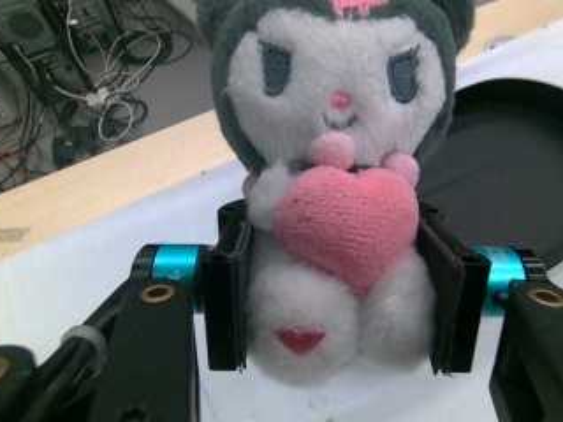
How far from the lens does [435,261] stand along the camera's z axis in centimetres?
8.0

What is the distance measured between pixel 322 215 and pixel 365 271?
0.61 inches

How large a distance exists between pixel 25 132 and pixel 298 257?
1.458m

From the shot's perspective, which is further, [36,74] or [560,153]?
[36,74]

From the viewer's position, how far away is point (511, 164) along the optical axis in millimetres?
315

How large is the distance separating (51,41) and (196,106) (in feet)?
1.485

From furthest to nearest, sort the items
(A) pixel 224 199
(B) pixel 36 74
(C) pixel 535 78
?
(B) pixel 36 74 → (C) pixel 535 78 → (A) pixel 224 199

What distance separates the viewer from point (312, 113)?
0.228 ft

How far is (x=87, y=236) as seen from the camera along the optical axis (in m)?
0.300

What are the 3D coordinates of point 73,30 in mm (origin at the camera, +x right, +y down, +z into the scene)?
(-688, -596, 1268)

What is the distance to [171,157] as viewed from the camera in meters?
0.361

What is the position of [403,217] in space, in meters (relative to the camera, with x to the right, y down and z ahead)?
(0.023, 0.001, 0.072)

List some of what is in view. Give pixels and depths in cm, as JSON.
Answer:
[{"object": "pink heart", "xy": [340, 176], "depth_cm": 6.9}]

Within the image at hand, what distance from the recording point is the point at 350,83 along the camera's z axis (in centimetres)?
6.7

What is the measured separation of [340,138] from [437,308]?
1.63 inches

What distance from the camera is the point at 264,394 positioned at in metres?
0.237

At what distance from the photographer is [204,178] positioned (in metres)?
0.324

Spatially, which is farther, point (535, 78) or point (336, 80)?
point (535, 78)
